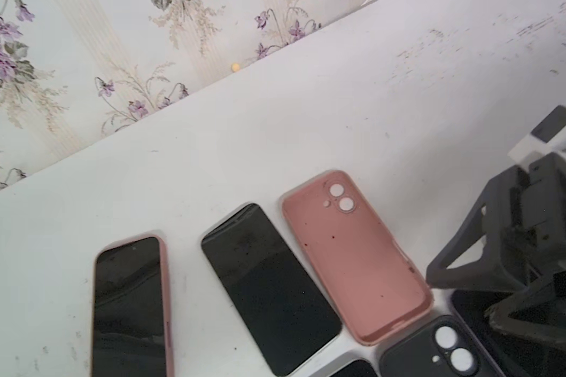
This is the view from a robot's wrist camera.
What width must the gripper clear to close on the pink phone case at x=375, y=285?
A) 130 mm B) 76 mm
B)
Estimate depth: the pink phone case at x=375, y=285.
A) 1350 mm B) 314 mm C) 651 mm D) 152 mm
B)
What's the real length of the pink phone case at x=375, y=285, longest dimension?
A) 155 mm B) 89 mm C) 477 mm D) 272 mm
A)
